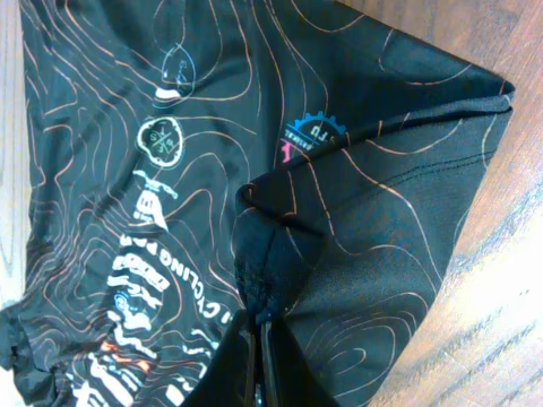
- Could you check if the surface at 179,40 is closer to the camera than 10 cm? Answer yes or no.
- no
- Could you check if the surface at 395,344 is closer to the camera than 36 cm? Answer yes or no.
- yes
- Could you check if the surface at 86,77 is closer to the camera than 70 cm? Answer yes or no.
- yes
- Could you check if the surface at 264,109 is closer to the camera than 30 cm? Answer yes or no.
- yes
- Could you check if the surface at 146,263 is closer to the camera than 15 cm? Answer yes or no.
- no
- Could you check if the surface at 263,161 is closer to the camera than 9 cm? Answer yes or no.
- no
